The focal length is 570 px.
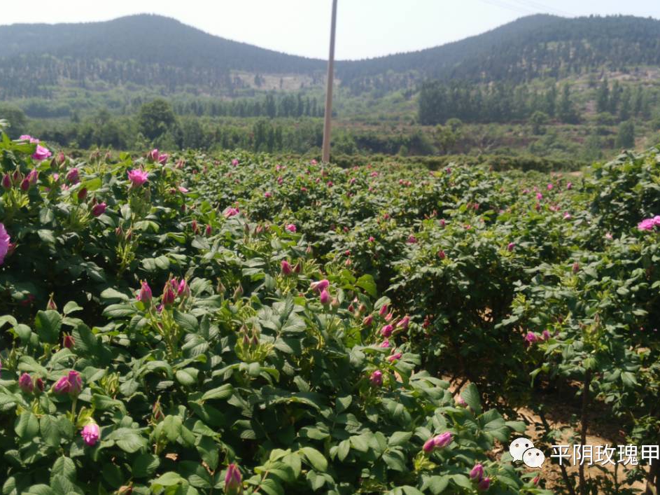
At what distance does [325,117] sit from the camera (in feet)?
51.1

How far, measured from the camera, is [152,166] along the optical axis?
2.34 meters

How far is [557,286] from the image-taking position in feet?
11.0

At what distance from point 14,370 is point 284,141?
235 feet

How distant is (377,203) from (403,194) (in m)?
0.44

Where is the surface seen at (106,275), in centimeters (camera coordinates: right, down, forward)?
(-74, 9, 183)

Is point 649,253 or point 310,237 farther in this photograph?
point 310,237

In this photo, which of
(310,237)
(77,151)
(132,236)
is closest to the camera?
(132,236)

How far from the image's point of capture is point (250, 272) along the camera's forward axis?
6.05ft

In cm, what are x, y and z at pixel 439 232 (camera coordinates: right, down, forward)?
(75, -10, 396)

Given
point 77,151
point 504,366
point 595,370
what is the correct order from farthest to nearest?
point 77,151 > point 504,366 > point 595,370

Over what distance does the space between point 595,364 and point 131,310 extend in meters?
2.17

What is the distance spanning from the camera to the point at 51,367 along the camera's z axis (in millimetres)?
1298

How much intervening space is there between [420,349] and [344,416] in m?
2.58

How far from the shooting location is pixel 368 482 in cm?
135

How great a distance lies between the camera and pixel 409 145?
7910 centimetres

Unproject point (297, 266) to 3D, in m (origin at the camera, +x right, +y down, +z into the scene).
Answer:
(-0.11, 0.06, 1.89)

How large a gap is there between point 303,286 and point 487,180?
4970 mm

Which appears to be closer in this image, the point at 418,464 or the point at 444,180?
the point at 418,464

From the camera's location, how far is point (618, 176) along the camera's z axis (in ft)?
14.4

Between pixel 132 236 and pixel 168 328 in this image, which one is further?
pixel 132 236

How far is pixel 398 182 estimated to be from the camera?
24.4 ft

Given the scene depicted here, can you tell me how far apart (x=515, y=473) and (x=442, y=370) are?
297 cm
